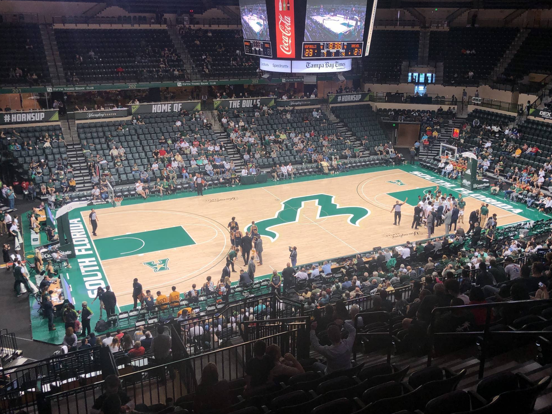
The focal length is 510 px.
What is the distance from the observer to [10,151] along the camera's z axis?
2681 cm

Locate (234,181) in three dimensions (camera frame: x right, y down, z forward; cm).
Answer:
(-244, -150, 2995)

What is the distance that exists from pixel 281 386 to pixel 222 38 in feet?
118

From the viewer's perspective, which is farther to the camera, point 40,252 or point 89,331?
point 40,252

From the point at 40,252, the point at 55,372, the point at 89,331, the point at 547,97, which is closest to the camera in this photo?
the point at 55,372

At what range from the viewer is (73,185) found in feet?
87.0

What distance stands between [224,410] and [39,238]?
18211 mm

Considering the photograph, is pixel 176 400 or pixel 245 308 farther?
pixel 245 308

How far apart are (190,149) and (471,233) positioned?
17.6 metres

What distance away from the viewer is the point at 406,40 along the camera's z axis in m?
41.6

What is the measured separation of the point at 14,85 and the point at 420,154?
26.0 m

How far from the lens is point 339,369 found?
6.87m

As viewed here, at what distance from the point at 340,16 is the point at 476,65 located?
21016 mm

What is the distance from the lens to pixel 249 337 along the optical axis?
31.6 feet

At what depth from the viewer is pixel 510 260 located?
13679 mm

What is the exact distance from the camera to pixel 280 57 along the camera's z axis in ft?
72.8

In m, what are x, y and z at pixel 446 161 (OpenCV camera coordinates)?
(10.89, -2.89, 32.16)

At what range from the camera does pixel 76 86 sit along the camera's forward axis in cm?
3153

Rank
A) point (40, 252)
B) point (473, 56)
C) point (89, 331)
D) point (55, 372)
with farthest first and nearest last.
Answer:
point (473, 56), point (40, 252), point (89, 331), point (55, 372)

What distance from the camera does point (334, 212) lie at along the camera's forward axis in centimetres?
2515

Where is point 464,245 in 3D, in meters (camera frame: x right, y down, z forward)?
(7.28, 1.49, 19.59)

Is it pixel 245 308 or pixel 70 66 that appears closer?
pixel 245 308

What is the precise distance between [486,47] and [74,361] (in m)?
38.2
